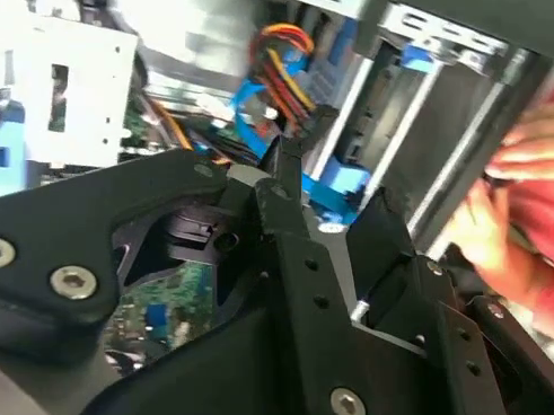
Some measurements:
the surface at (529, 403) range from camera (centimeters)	9.0
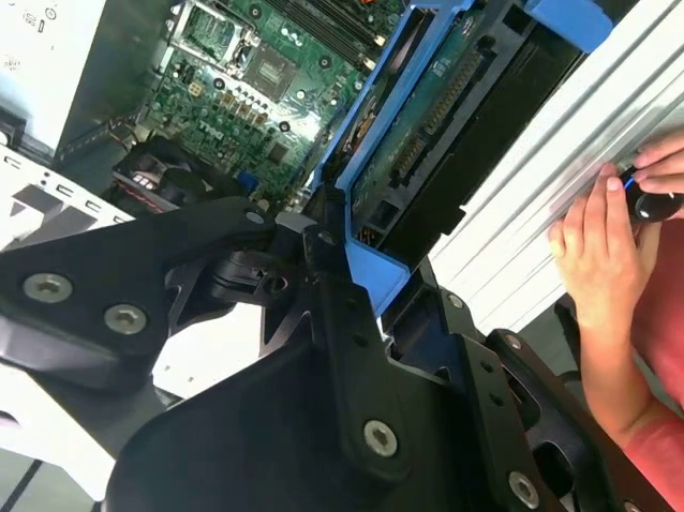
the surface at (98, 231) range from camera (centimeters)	7.9
